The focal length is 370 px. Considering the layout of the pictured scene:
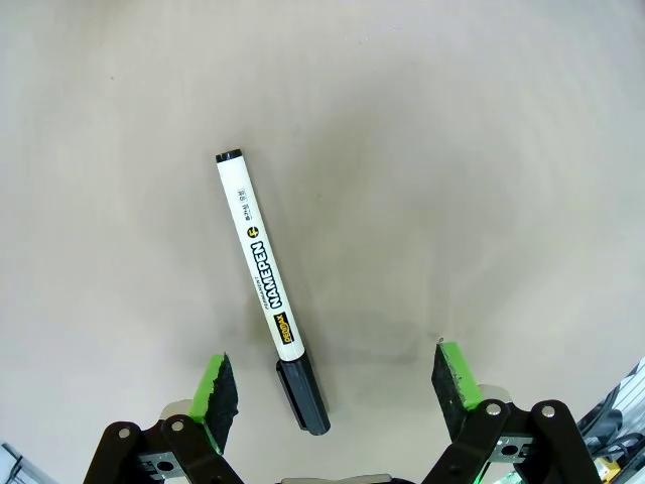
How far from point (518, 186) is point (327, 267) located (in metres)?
0.084

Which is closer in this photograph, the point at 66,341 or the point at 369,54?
the point at 369,54

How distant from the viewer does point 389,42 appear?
0.369ft

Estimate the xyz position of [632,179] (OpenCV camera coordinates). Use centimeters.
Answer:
(14.5, -3.0, 12.2)

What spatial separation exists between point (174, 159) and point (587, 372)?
0.781ft

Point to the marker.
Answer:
(264, 266)

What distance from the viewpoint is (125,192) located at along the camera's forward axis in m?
0.136

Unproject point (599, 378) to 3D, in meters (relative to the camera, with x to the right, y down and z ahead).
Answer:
(0.169, 0.080, 0.164)

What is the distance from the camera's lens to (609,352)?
157mm

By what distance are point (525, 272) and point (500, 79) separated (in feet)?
0.267

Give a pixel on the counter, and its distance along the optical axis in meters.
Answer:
(484, 151), 0.124 meters

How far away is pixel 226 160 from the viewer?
0.127 m

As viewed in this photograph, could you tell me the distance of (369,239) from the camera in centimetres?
13.9

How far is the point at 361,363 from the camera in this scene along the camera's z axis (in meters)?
0.161

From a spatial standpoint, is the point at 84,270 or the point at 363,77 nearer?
the point at 363,77

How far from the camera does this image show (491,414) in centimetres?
9.3

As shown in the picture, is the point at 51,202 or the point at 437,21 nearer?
the point at 437,21

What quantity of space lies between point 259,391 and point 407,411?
77mm

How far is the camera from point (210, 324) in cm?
15.7
